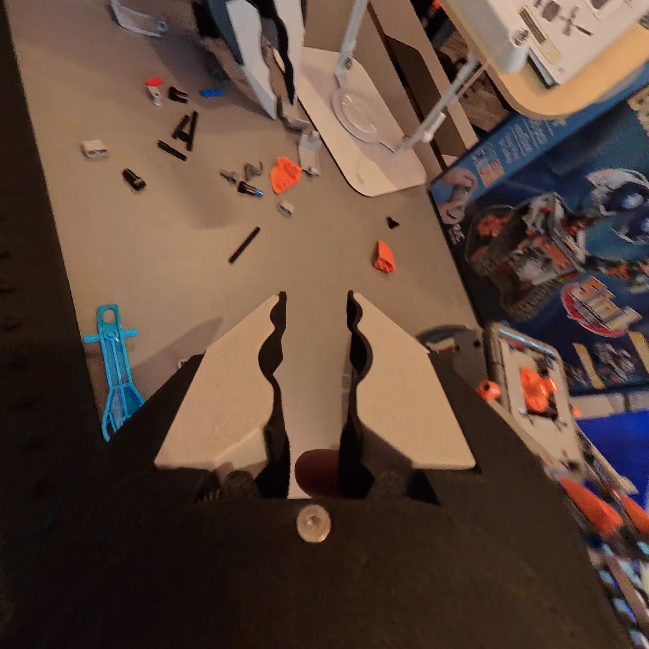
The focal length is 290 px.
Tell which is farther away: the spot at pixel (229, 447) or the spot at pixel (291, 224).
spot at pixel (291, 224)
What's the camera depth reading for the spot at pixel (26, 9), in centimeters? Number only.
22
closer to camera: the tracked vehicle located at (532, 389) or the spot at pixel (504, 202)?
tracked vehicle located at (532, 389)
